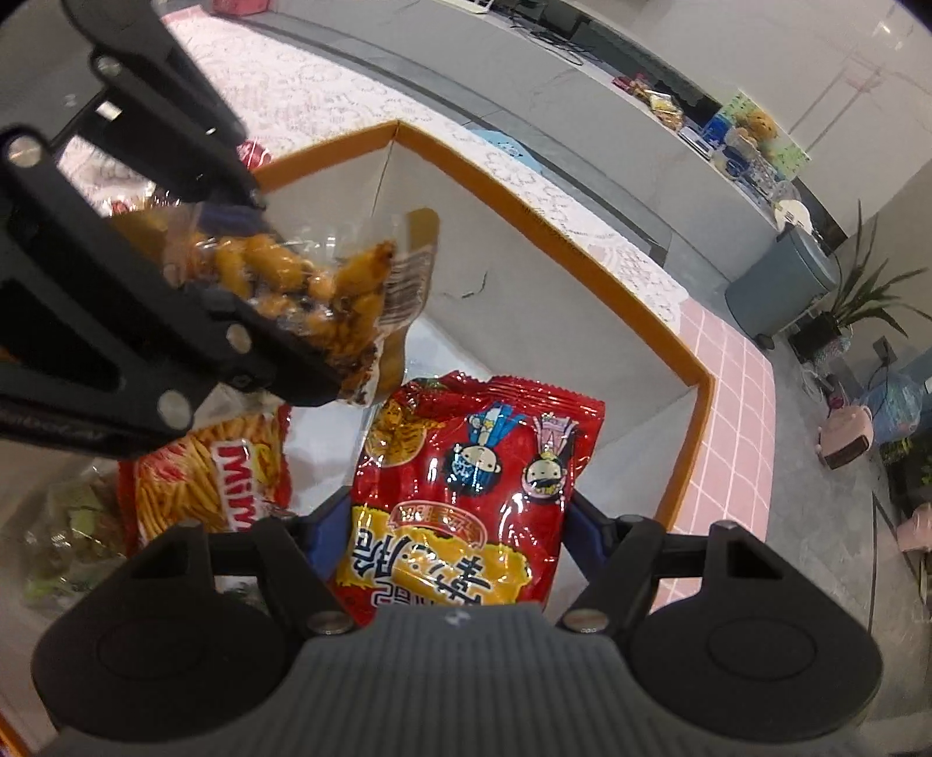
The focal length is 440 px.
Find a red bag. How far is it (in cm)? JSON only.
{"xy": [466, 495], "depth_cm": 13.0}
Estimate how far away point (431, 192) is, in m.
0.215
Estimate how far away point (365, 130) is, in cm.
18.0
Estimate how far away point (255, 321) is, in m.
0.093
